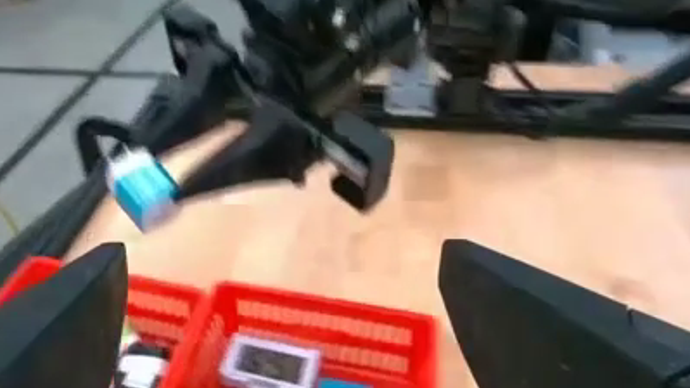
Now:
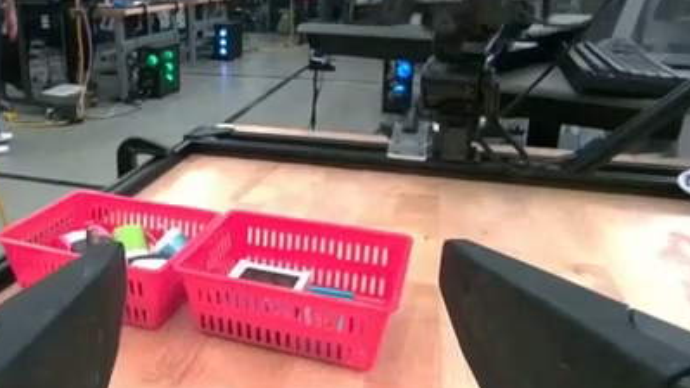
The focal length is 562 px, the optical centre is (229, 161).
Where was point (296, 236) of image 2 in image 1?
[297, 311]
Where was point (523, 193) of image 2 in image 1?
[544, 151]
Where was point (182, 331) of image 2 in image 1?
out of view
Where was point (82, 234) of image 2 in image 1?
hidden
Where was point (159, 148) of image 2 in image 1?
[122, 128]
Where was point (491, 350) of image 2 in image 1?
on the gripper
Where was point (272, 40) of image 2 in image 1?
out of view
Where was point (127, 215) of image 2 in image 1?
hidden
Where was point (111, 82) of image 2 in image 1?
out of view
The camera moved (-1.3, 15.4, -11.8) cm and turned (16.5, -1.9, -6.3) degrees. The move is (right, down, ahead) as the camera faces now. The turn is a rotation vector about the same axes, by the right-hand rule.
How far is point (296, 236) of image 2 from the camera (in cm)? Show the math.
Match in image 1: (297, 311)
Lens distortion: small
With the camera's turn undone = (297, 311) rotated by (-16.5, 1.9, 6.3) degrees = (298, 515)
Shift in y = 515 - 236 = 279 px
Pixels from centre = 515 - 161 = 354 px
Depth = (focal length * move down - pixels from centre * move ahead) / shift = (562 * 15.4 - 354 * (-11.8)) / 279 = (8654.8 - (-4177.2)) / 279 = 12832 / 279 = 46.0 cm
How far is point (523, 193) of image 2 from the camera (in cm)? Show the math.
Match in image 1: (544, 151)
Lens distortion: small
With the camera's turn undone = (544, 151) rotated by (-16.5, 1.9, 6.3) degrees = (575, 357)
Shift in y = 357 - 193 = 164 px
Pixels from centre = 357 - 161 = 196 px
Depth = (focal length * move down - pixels from centre * move ahead) / shift = (562 * 15.4 - 196 * (-11.8)) / 164 = (8654.8 - (-2312.8)) / 164 = 10967.6 / 164 = 66.9 cm
